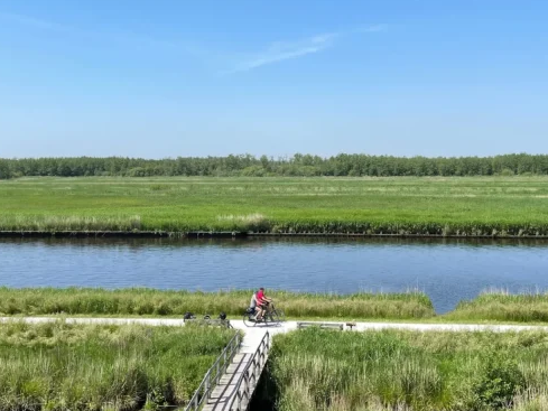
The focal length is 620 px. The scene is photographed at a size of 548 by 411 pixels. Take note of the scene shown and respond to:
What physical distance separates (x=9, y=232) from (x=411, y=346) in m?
55.7

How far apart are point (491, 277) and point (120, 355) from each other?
102ft

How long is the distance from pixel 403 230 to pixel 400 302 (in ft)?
118

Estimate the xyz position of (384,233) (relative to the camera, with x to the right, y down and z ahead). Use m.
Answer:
(11.85, 2.99, 67.14)

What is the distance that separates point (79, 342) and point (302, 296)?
43.3ft

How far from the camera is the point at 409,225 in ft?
219

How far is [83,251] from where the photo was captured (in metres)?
57.8

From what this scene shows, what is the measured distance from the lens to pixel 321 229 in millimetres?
67681

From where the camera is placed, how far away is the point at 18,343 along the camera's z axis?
24.1 metres

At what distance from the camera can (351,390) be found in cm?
1961

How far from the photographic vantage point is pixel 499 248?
59.8 meters

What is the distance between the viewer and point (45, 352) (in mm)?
23080

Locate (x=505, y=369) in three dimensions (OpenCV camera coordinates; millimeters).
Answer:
(7143, 5034, 19620)

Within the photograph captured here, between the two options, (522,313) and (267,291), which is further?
(267,291)

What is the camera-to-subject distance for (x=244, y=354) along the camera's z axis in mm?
22418

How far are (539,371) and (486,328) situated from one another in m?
6.62

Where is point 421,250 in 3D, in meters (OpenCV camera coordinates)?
(13.63, 4.12, 58.03)

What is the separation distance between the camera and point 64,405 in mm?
19352

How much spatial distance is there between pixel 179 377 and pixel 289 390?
3.97 m

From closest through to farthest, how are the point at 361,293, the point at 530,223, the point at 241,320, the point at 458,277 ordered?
the point at 241,320, the point at 361,293, the point at 458,277, the point at 530,223

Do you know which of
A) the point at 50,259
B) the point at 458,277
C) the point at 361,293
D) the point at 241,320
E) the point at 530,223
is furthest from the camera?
the point at 530,223

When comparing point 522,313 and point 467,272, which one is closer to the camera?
point 522,313

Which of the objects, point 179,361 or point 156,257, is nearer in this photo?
point 179,361
